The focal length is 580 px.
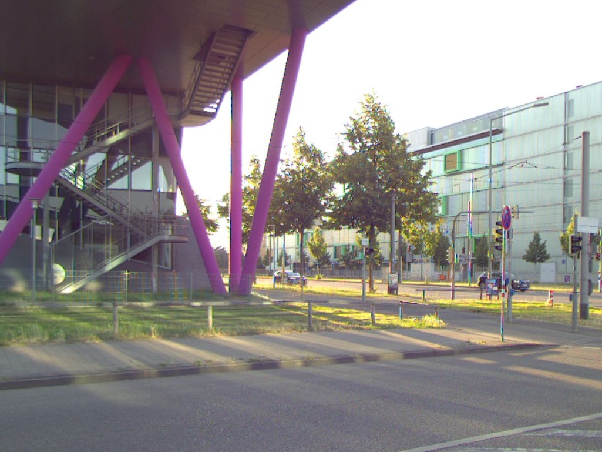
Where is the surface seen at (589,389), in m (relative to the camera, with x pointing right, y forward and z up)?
(3.94, 7.51, -2.14)

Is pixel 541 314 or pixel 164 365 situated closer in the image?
pixel 164 365

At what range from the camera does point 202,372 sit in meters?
9.20

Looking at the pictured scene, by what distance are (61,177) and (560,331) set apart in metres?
25.9

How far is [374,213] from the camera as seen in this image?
3777 centimetres

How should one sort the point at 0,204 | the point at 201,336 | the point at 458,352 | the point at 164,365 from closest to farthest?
the point at 164,365 < the point at 458,352 < the point at 201,336 < the point at 0,204

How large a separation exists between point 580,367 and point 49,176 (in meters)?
26.3

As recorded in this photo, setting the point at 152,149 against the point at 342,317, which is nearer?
the point at 342,317

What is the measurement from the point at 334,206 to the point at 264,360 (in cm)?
3015

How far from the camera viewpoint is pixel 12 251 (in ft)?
110

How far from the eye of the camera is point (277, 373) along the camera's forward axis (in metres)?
8.99

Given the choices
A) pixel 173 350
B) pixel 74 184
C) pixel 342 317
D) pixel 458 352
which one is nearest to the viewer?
pixel 173 350

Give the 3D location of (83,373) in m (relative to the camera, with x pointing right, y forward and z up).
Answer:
(-3.23, 8.71, -2.12)

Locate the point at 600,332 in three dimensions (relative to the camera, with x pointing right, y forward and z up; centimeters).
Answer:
(864, 1596, -293)

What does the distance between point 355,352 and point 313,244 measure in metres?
65.8

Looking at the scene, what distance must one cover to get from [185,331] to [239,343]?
2.02 metres

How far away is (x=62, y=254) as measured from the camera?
3450 cm

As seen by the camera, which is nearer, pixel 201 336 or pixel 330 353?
pixel 330 353

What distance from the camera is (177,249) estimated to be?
125 ft

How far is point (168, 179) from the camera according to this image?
121 ft

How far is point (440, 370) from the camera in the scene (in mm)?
9076

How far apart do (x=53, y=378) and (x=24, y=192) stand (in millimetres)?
22461

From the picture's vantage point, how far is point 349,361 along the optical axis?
1033 centimetres
